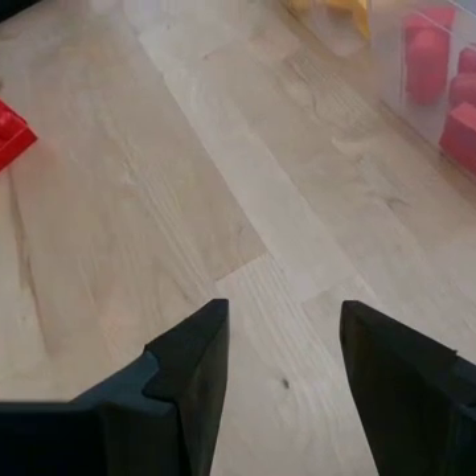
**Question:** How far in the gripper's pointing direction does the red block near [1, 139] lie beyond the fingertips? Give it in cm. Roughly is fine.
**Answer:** 36 cm from the fingertips.

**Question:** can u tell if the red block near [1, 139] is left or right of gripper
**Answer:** Hmm, left.

